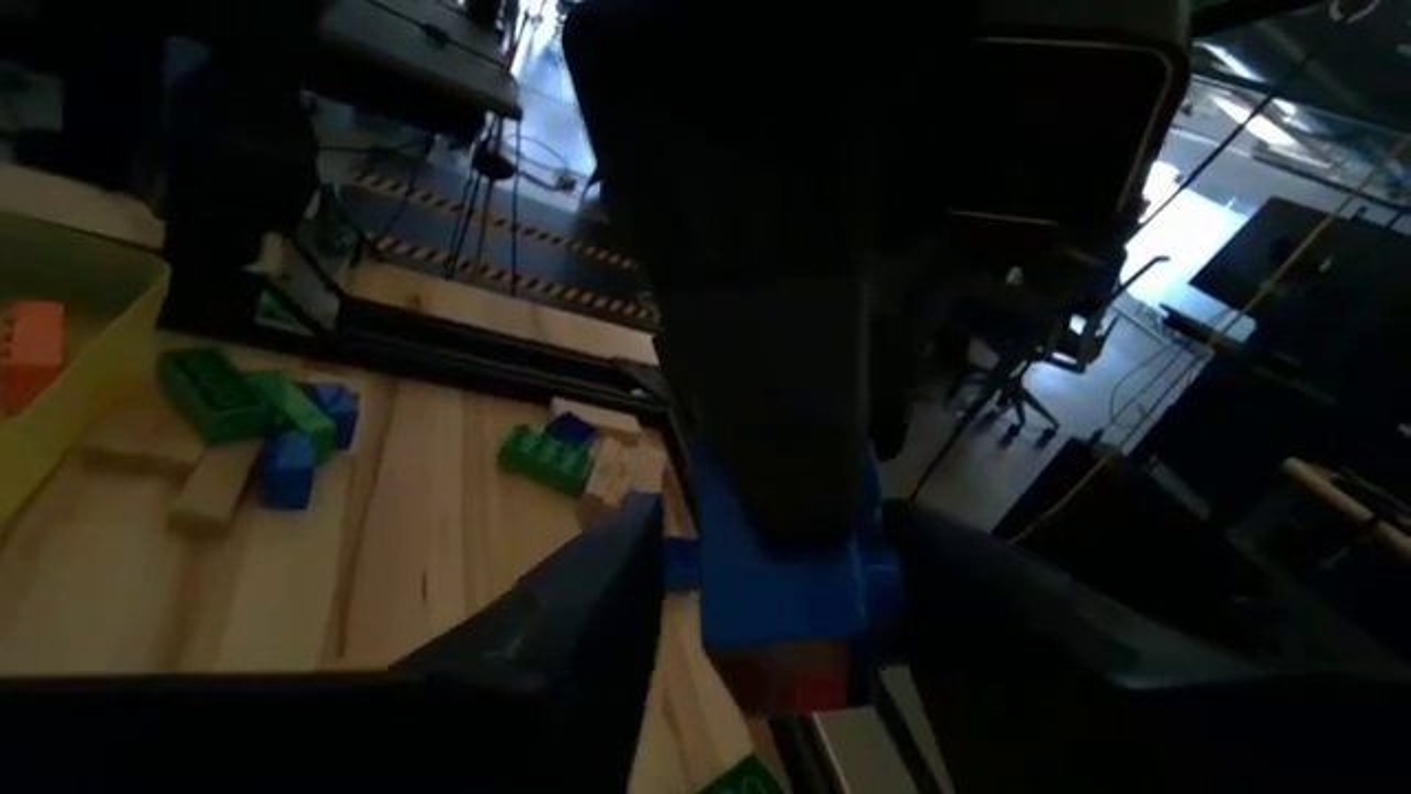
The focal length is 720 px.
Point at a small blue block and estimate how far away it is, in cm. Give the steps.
Location: (287, 459)
Edge pixels: (287, 433), (287, 508)
Size in pixels = 508 - 433 = 75 px
Physical size ≈ 4.3 cm
Depth = focal length * physical size / size in pixels = 720 * 4.3 / 75 = 41.3 cm
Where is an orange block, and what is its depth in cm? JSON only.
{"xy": [31, 349], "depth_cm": 37.8}
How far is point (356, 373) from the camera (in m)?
0.539
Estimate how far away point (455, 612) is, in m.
0.407
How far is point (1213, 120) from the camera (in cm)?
340.6
